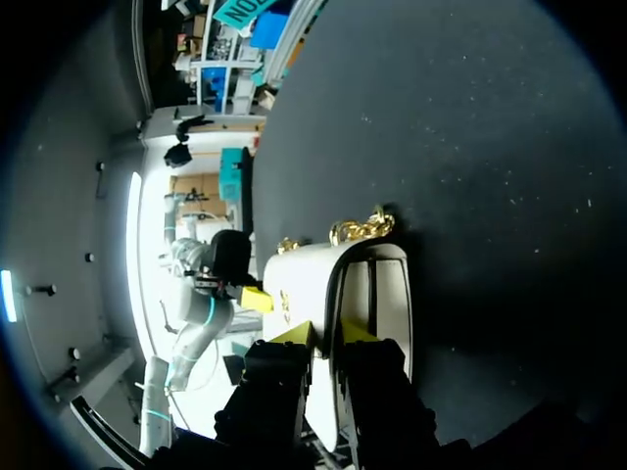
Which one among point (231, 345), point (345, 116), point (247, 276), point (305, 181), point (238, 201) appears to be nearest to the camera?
point (345, 116)

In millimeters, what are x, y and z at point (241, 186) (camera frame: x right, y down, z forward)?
(-579, -401, 1334)

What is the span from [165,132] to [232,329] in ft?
11.07

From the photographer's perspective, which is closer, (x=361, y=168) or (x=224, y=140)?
(x=361, y=168)

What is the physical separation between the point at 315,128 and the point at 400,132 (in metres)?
0.15

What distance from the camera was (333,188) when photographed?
0.667 feet

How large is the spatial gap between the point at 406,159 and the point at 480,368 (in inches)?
5.19

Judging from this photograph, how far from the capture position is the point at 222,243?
0.989 ft

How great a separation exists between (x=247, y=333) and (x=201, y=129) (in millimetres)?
3099

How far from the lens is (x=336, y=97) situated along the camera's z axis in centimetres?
18.3

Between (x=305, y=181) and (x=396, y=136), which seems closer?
(x=396, y=136)

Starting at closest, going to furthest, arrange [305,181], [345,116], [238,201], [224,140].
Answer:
1. [345,116]
2. [305,181]
3. [238,201]
4. [224,140]

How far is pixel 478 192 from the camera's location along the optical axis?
77 millimetres

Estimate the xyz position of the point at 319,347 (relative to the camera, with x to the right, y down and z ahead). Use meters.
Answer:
(-0.003, 0.057, 0.104)

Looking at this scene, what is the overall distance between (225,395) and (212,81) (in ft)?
15.84

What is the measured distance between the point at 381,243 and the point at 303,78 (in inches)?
12.76

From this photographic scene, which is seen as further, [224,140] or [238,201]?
[224,140]

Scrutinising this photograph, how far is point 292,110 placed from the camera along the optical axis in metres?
0.32

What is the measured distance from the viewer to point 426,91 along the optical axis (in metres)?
0.09

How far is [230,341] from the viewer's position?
1.81 m

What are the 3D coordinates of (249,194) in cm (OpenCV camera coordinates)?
(-52.6, -34.7, 136.4)

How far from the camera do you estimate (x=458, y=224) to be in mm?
89

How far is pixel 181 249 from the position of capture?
0.38m
